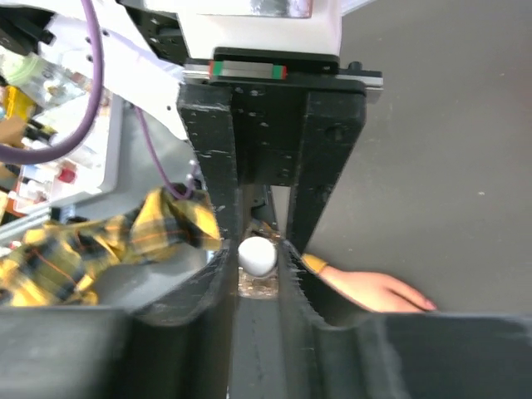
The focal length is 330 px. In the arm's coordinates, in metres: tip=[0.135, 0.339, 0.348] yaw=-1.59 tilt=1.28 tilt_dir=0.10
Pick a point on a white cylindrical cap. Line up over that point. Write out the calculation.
White cylindrical cap: at (258, 251)
Where the gripper would land: (352, 304)
Gap right in the picture ≈ 0.007 m, after correcting for the viewing angle (in raw pixels, the point is left of the landing spot)
Gap up in the picture ≈ -0.006 m, after correcting for the viewing angle (in raw pixels, the point is above the landing spot)
Picture right, in the arm's axes = (cos(yaw), sin(yaw)) = (cos(-1.59), sin(-1.59)) = (-0.019, -1.000)
Picture up, in the arm's axes = (-sin(yaw), cos(yaw)) = (1.000, -0.019)
Move = gap right × picture right + gap up × picture up = 0.007 × (-0.019, -1.000) + (-0.006) × (1.000, -0.019) = (-0.006, -0.007) m
Target = tip + move = (0.135, 0.339) + (-0.006, -0.007) = (0.129, 0.332) m
Distance to move = √((-0.006)² + (-0.007)²) = 0.009 m
Lined up before the move (within 0.02 m)? 0.009 < 0.02, so yes
